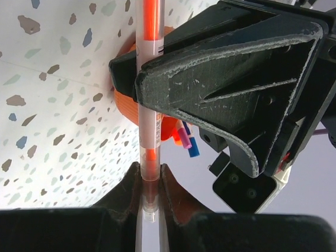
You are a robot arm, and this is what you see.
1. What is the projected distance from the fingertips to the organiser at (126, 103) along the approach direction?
14.4 cm
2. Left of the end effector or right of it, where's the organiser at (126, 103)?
left
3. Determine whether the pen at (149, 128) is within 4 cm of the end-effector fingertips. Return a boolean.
false
